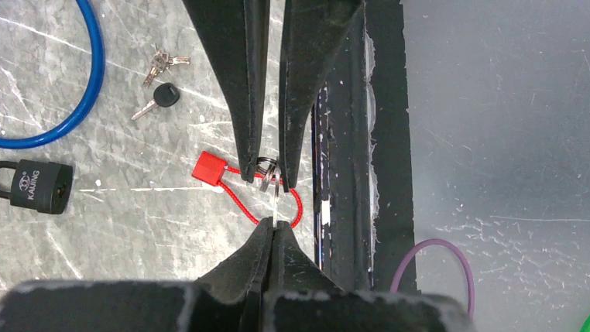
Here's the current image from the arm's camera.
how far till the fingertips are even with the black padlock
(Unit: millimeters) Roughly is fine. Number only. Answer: 148
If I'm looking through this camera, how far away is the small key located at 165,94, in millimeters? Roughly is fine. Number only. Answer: 399
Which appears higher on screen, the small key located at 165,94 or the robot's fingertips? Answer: the small key located at 165,94
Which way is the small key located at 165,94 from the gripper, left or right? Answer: left
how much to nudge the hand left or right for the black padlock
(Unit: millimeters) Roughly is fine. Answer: 266 to the left
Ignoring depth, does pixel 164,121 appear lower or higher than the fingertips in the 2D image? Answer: higher
